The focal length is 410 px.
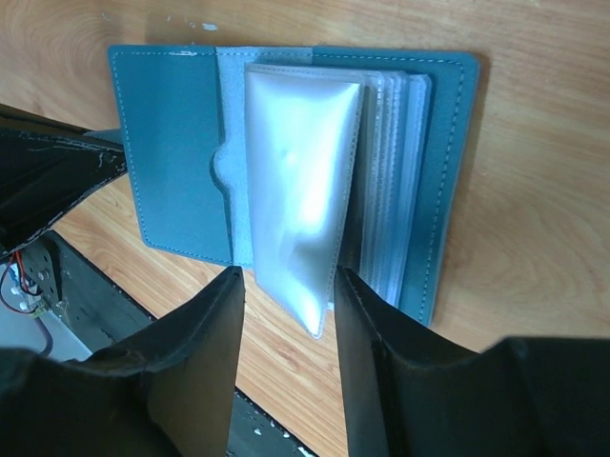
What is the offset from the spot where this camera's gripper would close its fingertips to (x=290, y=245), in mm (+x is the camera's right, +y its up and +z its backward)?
(6, 11, -9)

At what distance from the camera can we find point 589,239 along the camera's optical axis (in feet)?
0.396

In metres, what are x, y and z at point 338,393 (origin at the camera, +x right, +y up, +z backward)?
(0.017, -0.085, -0.211)

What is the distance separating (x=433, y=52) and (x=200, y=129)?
0.102 m

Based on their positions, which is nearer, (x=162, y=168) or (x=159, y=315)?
(x=162, y=168)

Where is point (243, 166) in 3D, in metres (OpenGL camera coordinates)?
(-0.027, 0.027, -0.176)

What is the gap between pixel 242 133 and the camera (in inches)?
6.70

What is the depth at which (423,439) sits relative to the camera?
0.057 m

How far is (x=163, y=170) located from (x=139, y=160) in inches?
0.58

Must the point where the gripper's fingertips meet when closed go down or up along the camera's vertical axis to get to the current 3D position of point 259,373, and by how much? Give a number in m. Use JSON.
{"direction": "down", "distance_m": 0.071}

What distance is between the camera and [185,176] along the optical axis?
0.632 ft

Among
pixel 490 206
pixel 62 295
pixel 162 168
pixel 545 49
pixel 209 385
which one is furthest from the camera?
pixel 62 295

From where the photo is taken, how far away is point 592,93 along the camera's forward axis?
0.108 metres

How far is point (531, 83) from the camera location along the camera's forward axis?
0.115 m

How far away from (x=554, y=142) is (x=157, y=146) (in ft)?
0.523

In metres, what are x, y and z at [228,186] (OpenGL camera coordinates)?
(-0.035, 0.019, -0.185)

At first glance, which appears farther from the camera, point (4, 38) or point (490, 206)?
point (4, 38)

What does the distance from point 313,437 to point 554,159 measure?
19.9cm

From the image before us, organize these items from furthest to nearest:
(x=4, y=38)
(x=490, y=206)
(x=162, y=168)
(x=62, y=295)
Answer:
(x=62, y=295), (x=4, y=38), (x=162, y=168), (x=490, y=206)

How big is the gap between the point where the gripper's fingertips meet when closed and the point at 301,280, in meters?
0.015

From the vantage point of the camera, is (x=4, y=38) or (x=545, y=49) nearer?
(x=545, y=49)

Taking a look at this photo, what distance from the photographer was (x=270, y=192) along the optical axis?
0.517ft

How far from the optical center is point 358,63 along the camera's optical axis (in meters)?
0.136

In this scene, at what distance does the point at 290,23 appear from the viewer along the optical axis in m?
0.150

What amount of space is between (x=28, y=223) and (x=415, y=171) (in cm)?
18.3

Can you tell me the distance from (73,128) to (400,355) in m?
0.200

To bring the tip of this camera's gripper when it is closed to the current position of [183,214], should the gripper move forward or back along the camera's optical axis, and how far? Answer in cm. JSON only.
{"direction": "forward", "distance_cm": 5.4}
